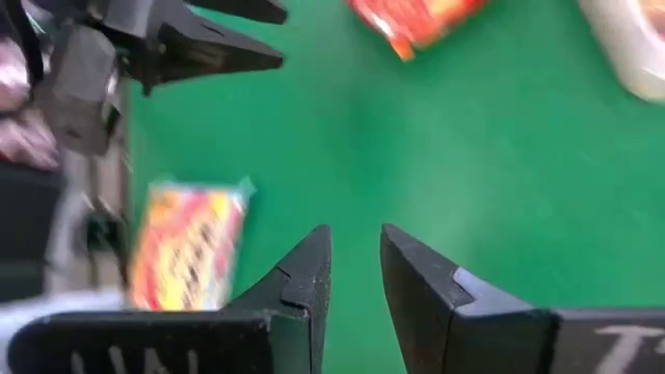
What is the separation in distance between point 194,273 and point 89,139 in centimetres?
18.2

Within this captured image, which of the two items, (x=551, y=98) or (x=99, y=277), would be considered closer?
(x=551, y=98)

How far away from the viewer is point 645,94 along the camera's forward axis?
190mm

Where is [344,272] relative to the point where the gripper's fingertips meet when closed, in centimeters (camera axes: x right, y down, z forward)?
(0.0, 4.9, 15.9)

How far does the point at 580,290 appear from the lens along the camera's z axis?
0.195 m

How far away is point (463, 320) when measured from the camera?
5.7cm

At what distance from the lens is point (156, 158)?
41.0 cm

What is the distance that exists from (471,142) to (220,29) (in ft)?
0.577

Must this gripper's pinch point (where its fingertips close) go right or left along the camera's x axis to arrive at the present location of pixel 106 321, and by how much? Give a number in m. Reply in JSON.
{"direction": "left", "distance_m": 0.034}

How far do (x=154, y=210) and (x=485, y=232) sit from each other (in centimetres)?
29.9

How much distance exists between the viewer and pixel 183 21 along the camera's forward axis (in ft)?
0.523

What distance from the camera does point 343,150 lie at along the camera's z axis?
11.25 inches

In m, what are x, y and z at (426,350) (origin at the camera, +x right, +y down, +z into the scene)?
(0.021, 0.035, 0.072)

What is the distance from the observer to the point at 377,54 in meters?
0.286

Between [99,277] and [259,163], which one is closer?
[259,163]

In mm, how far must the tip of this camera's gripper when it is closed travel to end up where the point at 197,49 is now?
135

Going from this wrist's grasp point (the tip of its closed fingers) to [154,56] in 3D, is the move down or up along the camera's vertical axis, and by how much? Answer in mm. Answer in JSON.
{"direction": "up", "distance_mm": 82}

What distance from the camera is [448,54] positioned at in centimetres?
25.6

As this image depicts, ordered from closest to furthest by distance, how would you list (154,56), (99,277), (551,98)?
(154,56) → (551,98) → (99,277)

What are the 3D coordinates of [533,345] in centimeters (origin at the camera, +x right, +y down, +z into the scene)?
(2.5, 1.9, 4.1)

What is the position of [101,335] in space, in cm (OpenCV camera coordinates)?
(-2.3, 1.5, 3.3)

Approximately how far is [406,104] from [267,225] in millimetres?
162

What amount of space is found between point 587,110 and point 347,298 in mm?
207

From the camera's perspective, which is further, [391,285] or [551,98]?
[551,98]

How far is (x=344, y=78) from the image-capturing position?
0.298 m

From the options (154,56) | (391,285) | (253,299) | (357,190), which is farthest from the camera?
(357,190)

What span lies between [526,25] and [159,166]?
393mm
